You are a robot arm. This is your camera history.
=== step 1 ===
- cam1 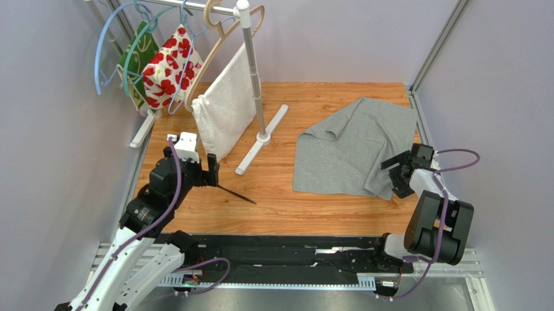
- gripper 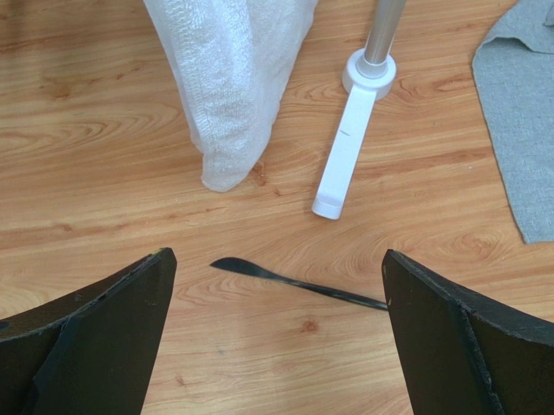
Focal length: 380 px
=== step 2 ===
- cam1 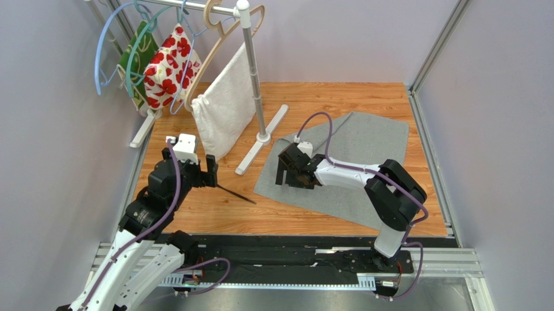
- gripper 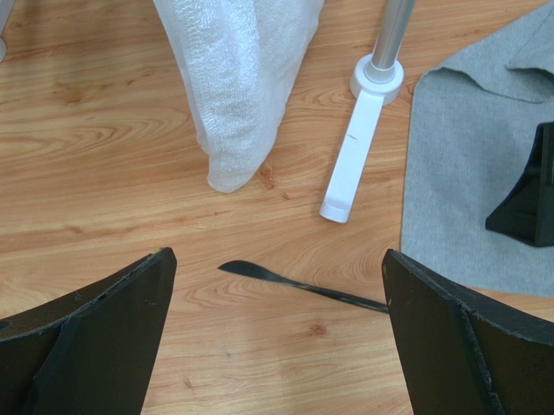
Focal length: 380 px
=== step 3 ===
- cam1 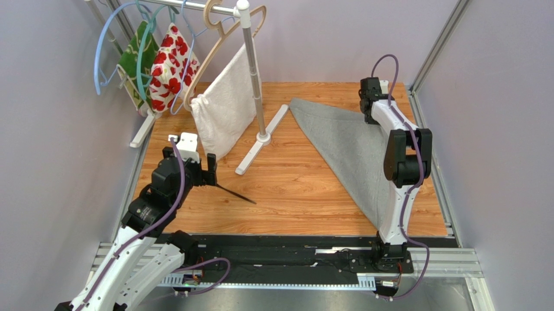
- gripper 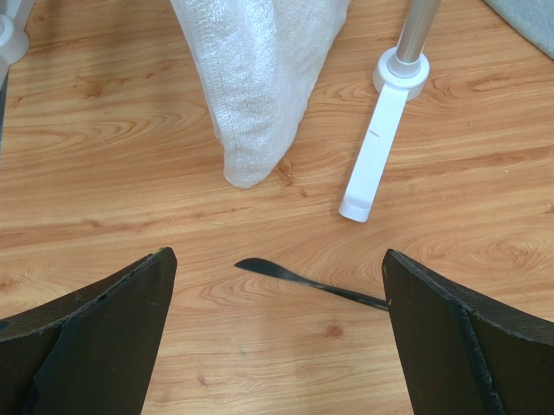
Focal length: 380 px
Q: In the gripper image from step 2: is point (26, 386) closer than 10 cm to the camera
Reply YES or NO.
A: YES
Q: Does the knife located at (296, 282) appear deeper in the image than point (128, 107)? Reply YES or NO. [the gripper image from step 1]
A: NO
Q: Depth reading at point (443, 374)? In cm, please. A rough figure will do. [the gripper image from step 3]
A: 9
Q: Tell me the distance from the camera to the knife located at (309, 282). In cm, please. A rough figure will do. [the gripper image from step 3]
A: 37
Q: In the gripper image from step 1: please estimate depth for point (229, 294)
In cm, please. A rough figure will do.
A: 37
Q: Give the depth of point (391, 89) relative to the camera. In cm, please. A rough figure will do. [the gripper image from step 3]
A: 41
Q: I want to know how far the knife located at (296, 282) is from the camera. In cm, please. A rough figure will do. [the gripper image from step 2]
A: 38
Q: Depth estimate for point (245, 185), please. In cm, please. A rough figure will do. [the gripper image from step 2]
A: 41
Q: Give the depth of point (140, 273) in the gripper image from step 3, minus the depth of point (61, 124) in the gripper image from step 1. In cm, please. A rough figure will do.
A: -32
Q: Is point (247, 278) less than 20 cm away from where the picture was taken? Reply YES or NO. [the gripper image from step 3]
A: NO
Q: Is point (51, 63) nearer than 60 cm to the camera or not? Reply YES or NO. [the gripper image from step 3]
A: YES
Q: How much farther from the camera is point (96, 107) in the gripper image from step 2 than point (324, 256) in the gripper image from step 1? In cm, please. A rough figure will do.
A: 6
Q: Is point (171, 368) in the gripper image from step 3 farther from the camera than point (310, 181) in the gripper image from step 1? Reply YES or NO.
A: NO
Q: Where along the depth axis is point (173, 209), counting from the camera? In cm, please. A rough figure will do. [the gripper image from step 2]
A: 41
